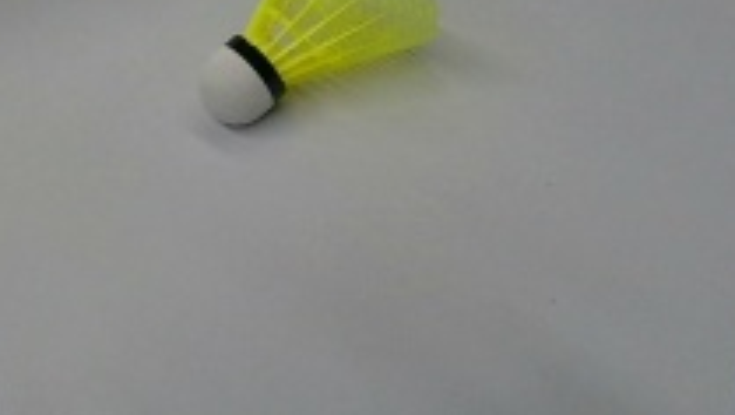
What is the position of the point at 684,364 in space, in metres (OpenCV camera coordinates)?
(0.076, 0.038, 0.193)

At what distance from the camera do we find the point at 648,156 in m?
0.246

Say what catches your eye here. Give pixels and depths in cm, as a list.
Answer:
- shuttlecock [328, 1]: 25.5 cm

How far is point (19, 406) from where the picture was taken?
0.626 ft

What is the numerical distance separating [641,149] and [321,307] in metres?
0.114

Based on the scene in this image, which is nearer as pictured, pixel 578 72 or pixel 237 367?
pixel 237 367

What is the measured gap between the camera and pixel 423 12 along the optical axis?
0.877 feet

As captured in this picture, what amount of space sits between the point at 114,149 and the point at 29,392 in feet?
0.322

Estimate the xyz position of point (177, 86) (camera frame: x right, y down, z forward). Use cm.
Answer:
(-7.3, -4.6, 28.7)

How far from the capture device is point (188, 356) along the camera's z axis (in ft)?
0.656

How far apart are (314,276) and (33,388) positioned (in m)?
0.083

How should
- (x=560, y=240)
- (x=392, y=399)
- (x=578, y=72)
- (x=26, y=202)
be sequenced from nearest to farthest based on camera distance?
(x=392, y=399) → (x=560, y=240) → (x=26, y=202) → (x=578, y=72)

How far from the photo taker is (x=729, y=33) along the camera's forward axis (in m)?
0.290

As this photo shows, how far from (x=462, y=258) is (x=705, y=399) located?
69 mm

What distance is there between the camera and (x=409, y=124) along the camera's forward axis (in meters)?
0.263

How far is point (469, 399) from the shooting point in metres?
0.188

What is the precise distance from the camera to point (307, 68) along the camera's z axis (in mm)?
262

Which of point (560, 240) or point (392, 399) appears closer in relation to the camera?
point (392, 399)
